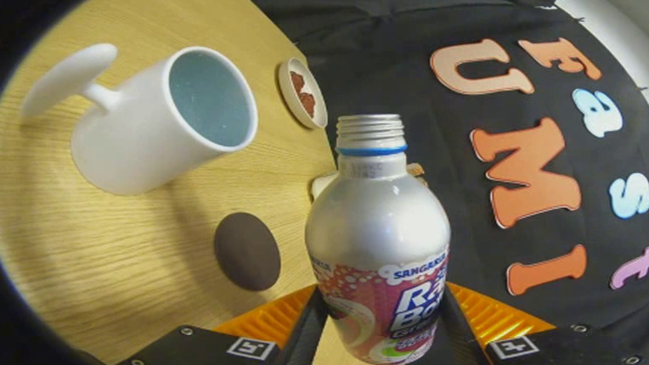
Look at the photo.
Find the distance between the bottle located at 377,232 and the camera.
The depth is 9.6 centimetres.
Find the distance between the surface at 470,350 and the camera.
The depth is 7.1 centimetres.
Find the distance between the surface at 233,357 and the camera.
The depth is 6.8 centimetres.
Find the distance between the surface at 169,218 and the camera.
The depth is 16.8 centimetres.
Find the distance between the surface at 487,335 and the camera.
The depth is 7.4 centimetres.
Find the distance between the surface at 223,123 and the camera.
The depth is 14.7 centimetres.
